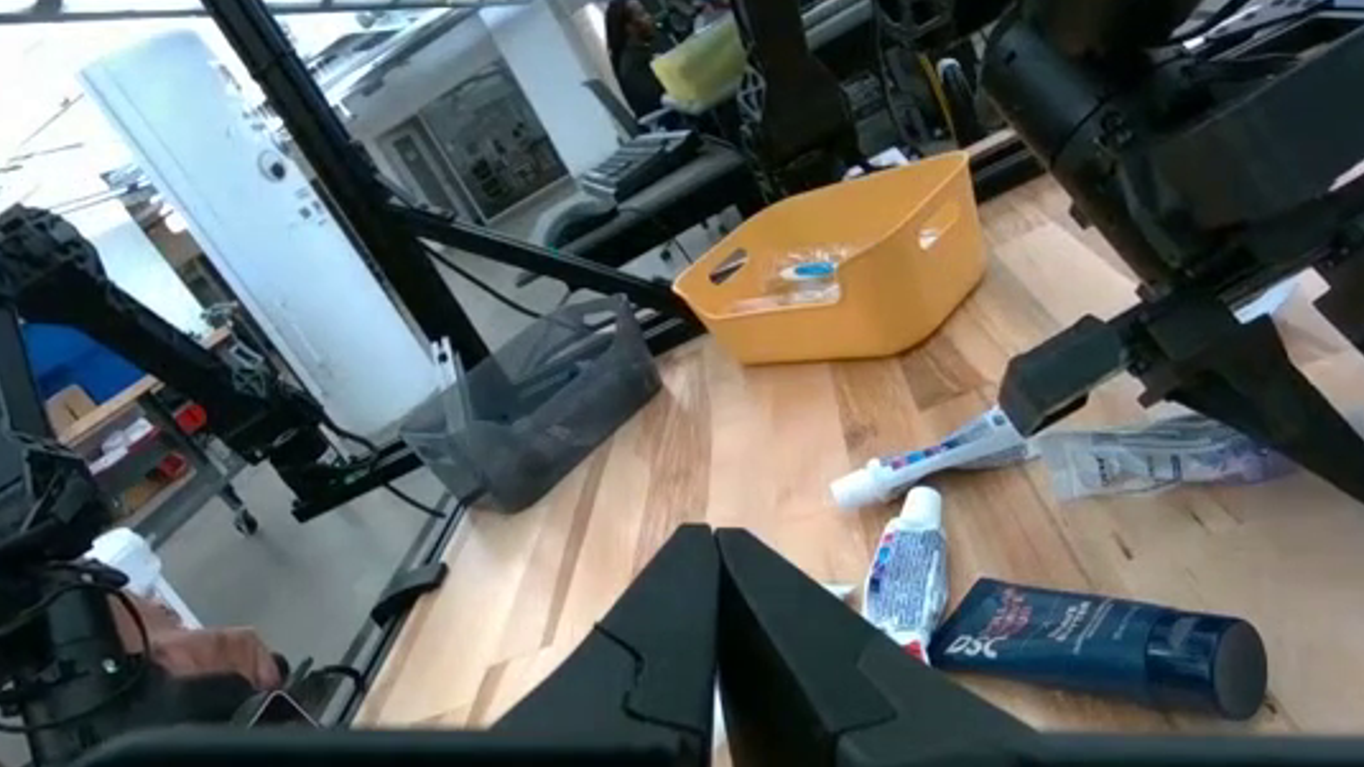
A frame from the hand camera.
> Can I get the width of the grey bin at pixel column 508, row 429 in centimetres? Tell me briefly.
Approximately 20.2 cm.
> Compare the depth of the grey bin at pixel column 508, row 429 and the orange bin at pixel column 893, row 271; which is closer to the camera? Tell me briefly.
It looks like the orange bin is nearer.
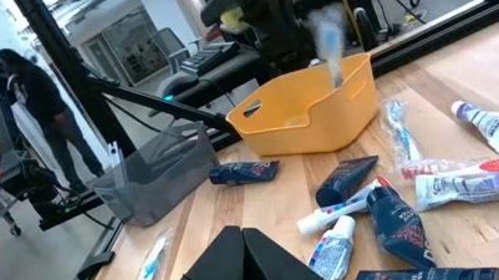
> Compare the depth of the orange bin at pixel column 298, row 131 and the grey bin at pixel column 143, row 187; which is closer to the camera? Tell me briefly.
It looks like the orange bin is nearer.
